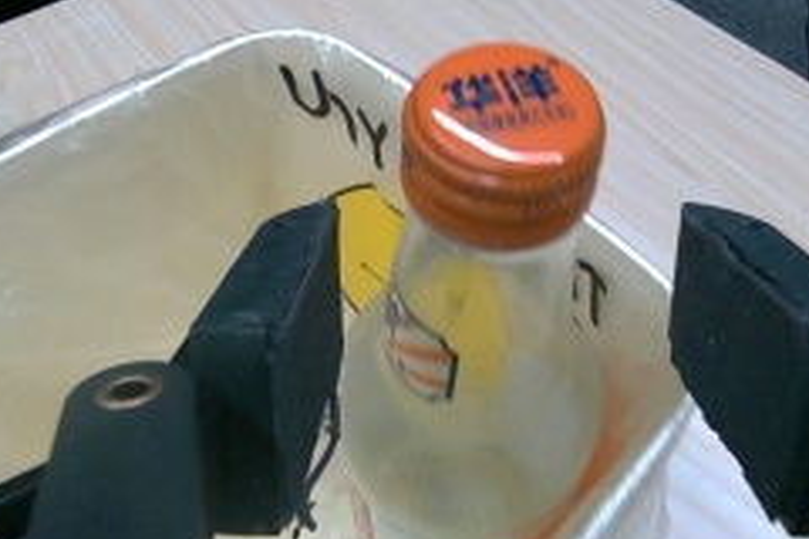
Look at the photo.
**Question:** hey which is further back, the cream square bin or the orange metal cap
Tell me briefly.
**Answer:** That's the cream square bin.

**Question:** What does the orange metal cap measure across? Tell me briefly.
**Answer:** Close to 2.6 centimetres.

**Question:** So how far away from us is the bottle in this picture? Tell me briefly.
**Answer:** Its depth is about 11.1 centimetres.

